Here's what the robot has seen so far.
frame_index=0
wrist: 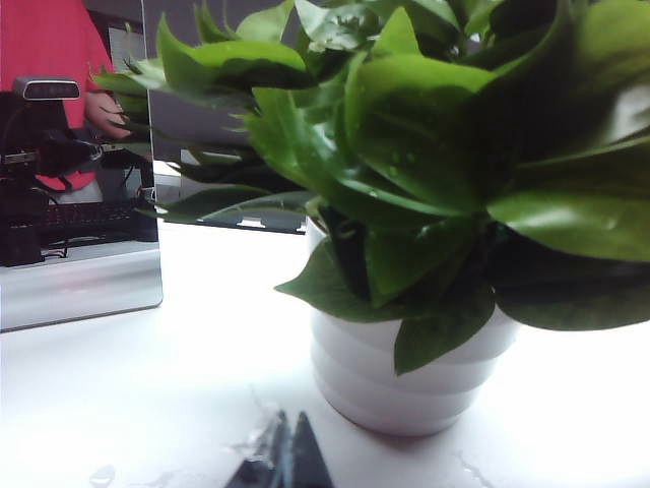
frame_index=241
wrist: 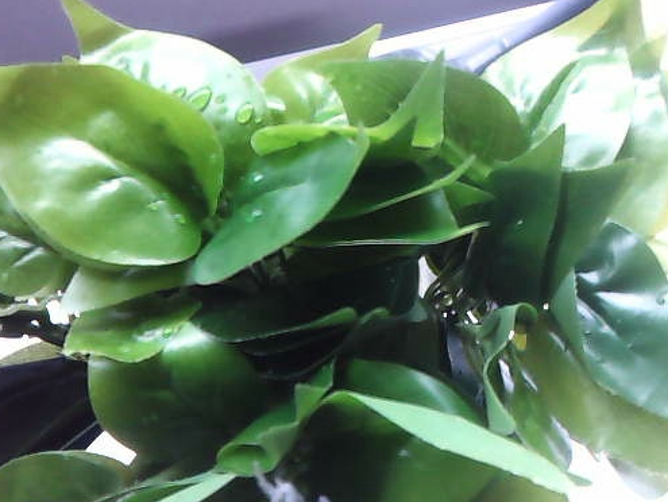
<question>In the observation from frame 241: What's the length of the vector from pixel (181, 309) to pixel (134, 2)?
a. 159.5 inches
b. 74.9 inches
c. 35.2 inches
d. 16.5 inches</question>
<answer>d</answer>
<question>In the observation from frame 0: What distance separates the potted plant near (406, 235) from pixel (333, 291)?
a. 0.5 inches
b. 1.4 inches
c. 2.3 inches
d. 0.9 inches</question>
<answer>b</answer>
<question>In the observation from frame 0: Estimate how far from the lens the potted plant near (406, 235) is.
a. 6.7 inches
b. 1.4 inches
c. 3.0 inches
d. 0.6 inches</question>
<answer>a</answer>
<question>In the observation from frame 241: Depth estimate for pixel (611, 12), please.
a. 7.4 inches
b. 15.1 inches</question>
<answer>a</answer>
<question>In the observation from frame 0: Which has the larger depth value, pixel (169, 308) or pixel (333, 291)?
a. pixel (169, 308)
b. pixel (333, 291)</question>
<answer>a</answer>
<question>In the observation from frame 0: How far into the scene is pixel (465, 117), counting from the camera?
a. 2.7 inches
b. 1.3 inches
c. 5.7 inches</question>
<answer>c</answer>
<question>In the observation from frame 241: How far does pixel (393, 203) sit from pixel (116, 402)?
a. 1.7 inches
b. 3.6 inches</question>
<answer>b</answer>
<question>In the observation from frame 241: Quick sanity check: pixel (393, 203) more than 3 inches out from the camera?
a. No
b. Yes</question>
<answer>b</answer>
